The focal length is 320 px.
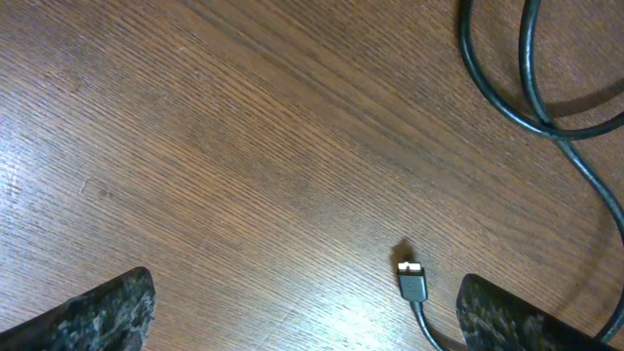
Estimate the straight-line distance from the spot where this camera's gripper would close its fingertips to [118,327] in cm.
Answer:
5.0

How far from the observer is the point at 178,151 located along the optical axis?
0.508 feet

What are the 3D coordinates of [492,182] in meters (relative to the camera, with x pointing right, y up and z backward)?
(0.103, -0.004, -0.180)

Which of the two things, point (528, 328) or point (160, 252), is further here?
point (160, 252)

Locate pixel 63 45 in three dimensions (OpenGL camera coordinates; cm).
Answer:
(-10.9, 5.8, -13.7)

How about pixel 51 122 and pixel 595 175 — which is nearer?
pixel 51 122

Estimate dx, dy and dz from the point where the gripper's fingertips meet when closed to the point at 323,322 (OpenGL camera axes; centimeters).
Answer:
(0.7, -5.4, -9.5)

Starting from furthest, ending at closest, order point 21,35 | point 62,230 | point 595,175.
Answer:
point 595,175 > point 62,230 > point 21,35

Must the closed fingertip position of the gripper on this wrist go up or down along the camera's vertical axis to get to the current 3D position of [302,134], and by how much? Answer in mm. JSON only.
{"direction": "up", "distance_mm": 55}

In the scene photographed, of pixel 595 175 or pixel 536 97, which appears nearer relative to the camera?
pixel 536 97

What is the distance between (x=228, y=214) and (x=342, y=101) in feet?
0.27

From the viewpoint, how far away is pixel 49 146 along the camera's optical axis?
14.7cm

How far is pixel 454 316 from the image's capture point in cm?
20.1

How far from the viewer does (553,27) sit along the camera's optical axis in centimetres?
16.3

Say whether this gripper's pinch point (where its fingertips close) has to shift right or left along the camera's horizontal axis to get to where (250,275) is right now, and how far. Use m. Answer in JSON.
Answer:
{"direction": "left", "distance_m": 0.034}

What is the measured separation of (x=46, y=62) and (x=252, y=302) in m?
0.15

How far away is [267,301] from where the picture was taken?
0.18 meters

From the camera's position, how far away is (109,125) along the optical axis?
14.8 centimetres

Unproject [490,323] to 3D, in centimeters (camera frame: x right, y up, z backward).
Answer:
(4.6, -3.8, -8.1)

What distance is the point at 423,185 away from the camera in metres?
0.17

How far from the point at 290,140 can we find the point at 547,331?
0.12m

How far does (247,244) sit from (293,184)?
4.2cm

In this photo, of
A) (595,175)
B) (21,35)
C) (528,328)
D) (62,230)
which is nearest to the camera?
(528,328)

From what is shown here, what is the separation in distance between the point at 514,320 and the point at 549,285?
175mm

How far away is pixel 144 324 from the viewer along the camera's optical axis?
9.0cm

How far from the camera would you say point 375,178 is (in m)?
0.17

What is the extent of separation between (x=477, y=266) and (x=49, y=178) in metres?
0.24
